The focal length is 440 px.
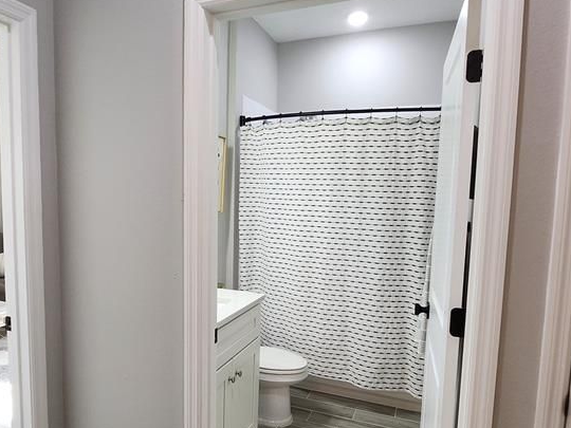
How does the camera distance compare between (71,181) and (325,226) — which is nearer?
(71,181)

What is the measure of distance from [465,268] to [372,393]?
200cm

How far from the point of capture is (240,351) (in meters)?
2.05

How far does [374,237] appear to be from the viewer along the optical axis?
2.89m

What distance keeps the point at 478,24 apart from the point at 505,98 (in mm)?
293

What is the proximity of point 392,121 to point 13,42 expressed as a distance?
212 centimetres

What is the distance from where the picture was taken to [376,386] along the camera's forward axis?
2890mm

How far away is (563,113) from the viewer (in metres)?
1.13

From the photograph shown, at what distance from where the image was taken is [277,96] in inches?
150

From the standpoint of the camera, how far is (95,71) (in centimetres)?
154

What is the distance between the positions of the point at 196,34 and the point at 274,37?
2.36 meters

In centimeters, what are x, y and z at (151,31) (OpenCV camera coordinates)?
(-46, -61, 146)

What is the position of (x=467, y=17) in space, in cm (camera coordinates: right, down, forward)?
(49, -54, 133)

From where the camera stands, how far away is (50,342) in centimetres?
157

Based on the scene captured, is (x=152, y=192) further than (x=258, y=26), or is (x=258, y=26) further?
(x=258, y=26)

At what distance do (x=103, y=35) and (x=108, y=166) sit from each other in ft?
1.50

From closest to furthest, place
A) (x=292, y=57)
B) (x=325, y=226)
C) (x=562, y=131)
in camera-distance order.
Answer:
(x=562, y=131), (x=325, y=226), (x=292, y=57)

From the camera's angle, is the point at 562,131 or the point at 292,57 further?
the point at 292,57

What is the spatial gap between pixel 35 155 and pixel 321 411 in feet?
7.61

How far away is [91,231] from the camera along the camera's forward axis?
157 centimetres

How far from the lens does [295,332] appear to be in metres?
3.05

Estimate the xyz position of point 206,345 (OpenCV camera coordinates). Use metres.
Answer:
(-0.28, 0.45, 1.44)

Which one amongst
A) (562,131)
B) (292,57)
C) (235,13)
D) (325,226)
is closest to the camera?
(562,131)
